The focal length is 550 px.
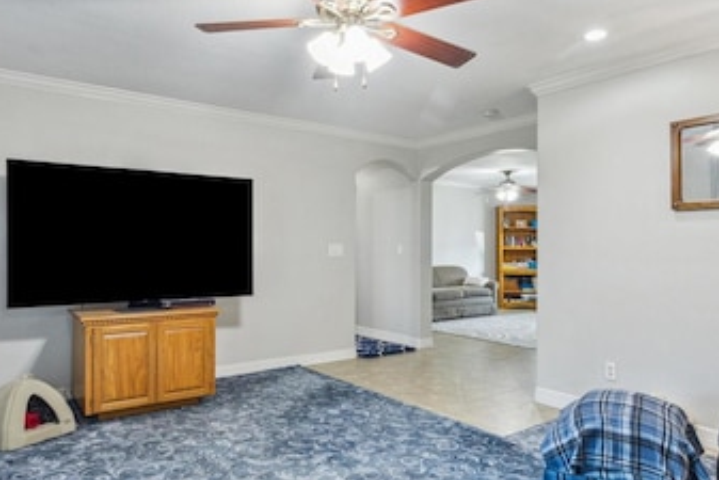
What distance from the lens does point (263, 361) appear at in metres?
5.22

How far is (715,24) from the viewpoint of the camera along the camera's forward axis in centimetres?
313

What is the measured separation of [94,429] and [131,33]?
252 centimetres

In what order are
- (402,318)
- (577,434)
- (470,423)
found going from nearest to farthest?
(577,434)
(470,423)
(402,318)

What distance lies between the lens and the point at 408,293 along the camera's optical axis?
6.75 metres

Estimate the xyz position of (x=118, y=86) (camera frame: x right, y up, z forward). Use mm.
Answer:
(-1887, 1194, 4273)

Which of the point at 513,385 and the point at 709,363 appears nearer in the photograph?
the point at 709,363

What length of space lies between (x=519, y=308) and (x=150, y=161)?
813cm

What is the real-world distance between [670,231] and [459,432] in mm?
1846

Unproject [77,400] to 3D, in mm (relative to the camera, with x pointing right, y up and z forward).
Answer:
(-2062, -1171, 3958)

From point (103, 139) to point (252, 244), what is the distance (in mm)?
1505

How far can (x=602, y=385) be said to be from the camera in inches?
152

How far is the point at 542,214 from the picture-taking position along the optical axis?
4229 mm

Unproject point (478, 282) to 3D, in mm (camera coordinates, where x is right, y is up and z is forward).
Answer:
(2075, -755, 9623)

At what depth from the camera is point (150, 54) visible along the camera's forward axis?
11.7 feet

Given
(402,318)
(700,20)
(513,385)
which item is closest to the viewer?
(700,20)

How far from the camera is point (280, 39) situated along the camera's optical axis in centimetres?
330

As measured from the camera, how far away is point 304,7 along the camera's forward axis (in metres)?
2.89

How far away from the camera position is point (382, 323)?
7.20 meters

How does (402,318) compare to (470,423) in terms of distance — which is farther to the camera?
(402,318)

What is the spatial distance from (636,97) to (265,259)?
11.0 feet

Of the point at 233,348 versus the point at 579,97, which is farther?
the point at 233,348

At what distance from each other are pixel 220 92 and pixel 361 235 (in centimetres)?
362
